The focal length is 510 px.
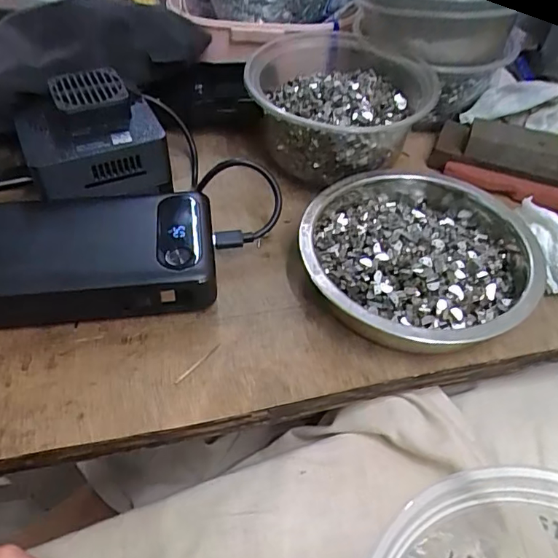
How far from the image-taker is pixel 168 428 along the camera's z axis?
224mm

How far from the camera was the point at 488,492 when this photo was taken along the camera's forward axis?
190mm

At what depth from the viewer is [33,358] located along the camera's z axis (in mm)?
245

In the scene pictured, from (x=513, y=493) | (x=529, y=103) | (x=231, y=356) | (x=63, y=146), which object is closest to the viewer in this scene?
(x=513, y=493)

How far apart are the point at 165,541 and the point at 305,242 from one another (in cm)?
15.2

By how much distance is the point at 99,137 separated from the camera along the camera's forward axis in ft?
0.960

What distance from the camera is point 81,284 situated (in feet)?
0.802

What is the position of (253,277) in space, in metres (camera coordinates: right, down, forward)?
(-0.014, -0.001, 0.285)

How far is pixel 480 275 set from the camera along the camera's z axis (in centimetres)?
26.2

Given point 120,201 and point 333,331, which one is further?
point 120,201

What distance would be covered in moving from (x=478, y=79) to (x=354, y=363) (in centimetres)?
22.4

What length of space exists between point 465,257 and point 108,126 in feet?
0.689

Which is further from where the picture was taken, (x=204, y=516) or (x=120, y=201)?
(x=120, y=201)

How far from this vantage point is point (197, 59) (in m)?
0.370

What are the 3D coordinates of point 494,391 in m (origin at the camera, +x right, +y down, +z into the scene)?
(0.117, 0.061, 0.281)

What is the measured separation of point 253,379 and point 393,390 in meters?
0.069

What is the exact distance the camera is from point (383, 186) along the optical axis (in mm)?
314

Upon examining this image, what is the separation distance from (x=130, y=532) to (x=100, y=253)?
0.130m

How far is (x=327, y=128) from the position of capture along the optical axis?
284 mm

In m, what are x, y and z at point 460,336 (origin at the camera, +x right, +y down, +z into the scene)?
(0.081, 0.026, 0.228)

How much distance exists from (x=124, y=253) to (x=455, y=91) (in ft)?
0.798

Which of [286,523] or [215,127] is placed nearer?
[286,523]

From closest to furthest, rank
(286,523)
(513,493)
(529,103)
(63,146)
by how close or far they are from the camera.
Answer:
(513,493), (286,523), (63,146), (529,103)
